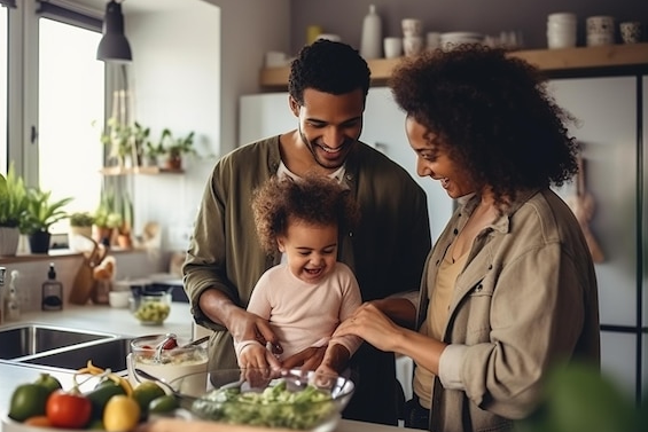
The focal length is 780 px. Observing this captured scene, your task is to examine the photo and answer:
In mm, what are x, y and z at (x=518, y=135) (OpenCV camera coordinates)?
(352, -145, 1401)

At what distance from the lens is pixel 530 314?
130 cm

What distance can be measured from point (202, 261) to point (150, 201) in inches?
88.3

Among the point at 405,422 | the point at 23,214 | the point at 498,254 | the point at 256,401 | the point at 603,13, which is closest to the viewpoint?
the point at 256,401

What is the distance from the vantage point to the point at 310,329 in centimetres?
182

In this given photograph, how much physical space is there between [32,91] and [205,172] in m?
0.90

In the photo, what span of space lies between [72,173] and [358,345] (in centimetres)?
255

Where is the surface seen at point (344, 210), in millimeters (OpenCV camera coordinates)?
(48, -13, 1787)

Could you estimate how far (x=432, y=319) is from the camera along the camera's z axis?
1606 mm

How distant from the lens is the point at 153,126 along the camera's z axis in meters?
4.02

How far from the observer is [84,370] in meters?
1.52

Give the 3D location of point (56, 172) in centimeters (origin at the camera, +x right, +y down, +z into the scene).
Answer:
(-128, -21, 370)

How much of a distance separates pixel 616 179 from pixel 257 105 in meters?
1.76

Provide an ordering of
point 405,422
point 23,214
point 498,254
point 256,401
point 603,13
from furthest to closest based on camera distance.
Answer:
1. point 603,13
2. point 23,214
3. point 405,422
4. point 498,254
5. point 256,401

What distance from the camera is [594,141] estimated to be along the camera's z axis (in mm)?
3314

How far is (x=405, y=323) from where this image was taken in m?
1.75

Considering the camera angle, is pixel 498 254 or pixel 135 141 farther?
pixel 135 141

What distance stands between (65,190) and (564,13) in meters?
2.57

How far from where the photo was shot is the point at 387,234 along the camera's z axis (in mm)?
1884

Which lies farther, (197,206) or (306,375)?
(197,206)

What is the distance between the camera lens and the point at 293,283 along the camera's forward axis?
1846mm

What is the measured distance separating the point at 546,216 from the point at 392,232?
567 mm
